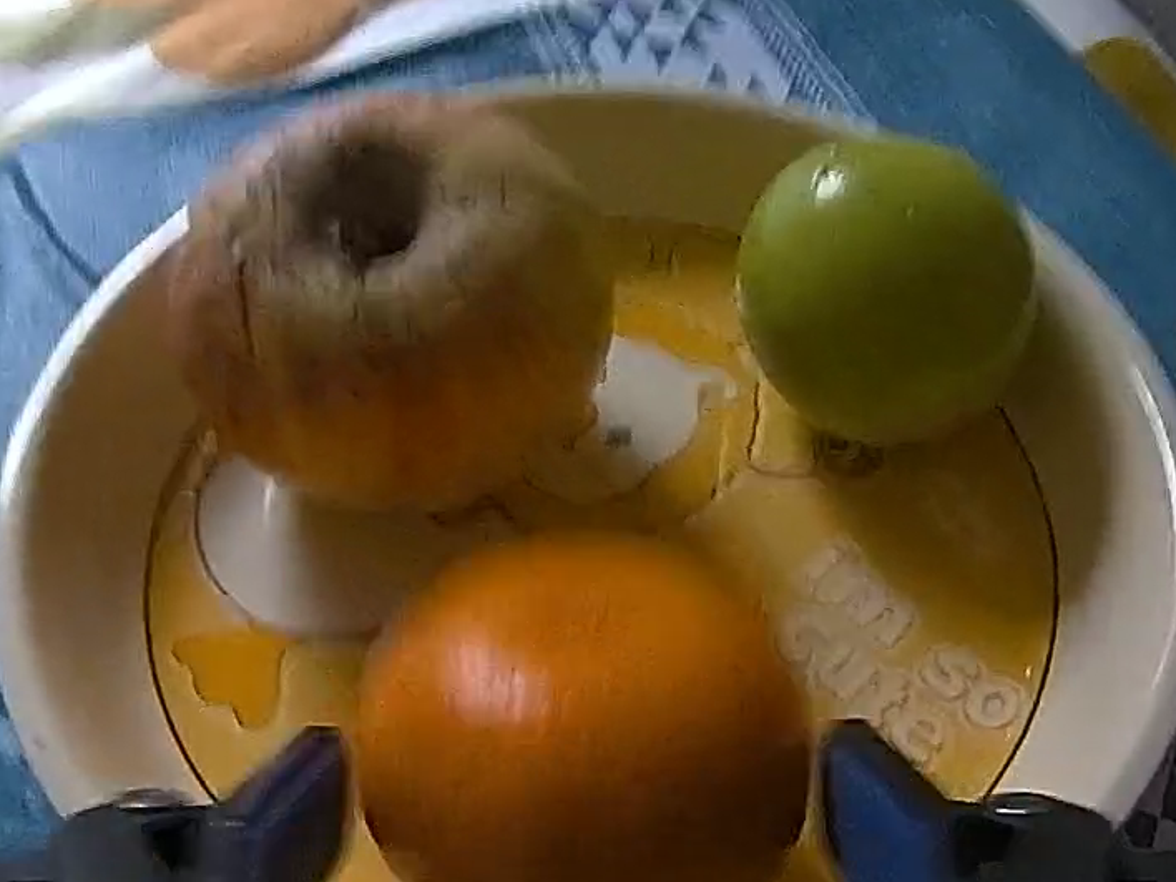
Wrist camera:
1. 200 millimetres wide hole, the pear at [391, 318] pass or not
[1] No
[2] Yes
2
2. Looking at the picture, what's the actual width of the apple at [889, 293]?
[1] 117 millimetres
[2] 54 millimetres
2
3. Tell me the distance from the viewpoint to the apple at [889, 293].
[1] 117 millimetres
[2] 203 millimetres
2
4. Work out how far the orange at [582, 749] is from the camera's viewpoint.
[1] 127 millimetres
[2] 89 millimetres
1
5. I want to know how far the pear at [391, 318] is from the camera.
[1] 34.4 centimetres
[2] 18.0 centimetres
2
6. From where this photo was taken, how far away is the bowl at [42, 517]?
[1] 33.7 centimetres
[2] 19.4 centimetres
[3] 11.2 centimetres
2
